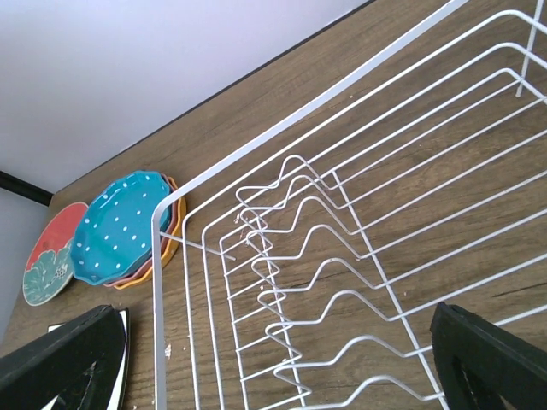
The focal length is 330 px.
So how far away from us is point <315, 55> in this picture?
Approximately 20.6 inches.
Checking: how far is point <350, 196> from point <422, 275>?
Around 4.6 inches, point to point.
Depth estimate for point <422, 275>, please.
It's roughly 11.9 inches from the lens.
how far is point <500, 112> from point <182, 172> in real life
18.3 inches or so.
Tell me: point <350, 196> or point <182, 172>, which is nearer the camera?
Pretty sure it's point <350, 196>.
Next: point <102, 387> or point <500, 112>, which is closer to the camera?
Point <102, 387> is closer.
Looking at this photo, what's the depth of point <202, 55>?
Looks like 23.8 inches.
